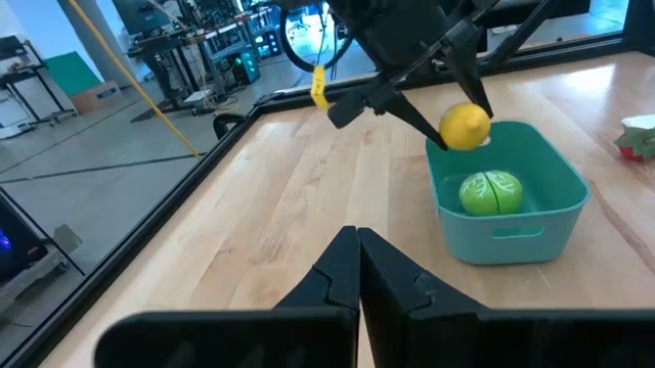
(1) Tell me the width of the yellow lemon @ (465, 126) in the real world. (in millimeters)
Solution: Just about 40 millimeters.
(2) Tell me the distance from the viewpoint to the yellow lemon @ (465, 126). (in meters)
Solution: Looks like 0.280 meters.
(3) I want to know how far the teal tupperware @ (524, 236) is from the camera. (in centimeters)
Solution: That's 24.3 centimeters.
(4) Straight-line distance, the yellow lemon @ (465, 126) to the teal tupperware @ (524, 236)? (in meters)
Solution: I'd say 0.100 meters.
